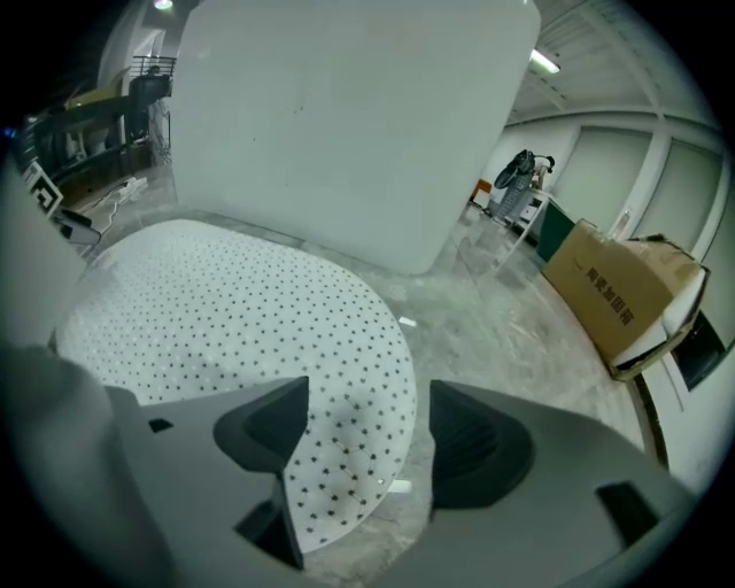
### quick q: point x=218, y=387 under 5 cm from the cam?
no

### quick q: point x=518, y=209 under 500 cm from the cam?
yes

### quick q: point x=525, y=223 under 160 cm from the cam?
no

